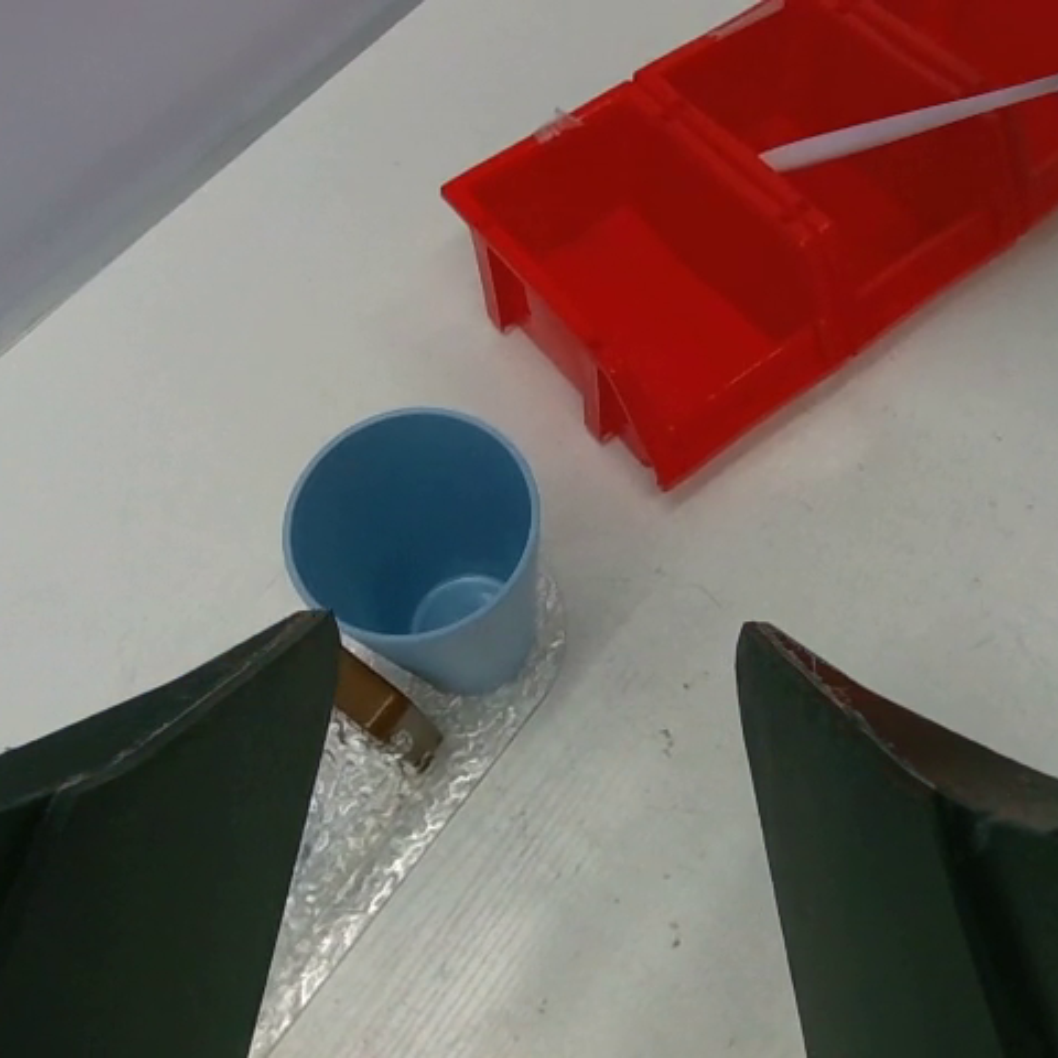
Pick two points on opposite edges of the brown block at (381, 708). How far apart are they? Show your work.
True size ≈ 1.9 cm
Endpoints: (364, 730), (397, 689)
Apparent size = √((397 - 364)² + (730 - 689)²) = 53 px
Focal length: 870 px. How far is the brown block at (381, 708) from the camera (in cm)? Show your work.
Distance = focal length · true size / apparent size = 870 · 1.9 / 53 = 31.2 cm
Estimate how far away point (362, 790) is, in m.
0.378
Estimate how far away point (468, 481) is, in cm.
33.8
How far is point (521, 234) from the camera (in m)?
0.471
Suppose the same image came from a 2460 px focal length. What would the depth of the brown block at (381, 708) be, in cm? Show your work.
Distance = focal length · true size / apparent size = 2460 · 1.9 / 53 = 88.2 cm
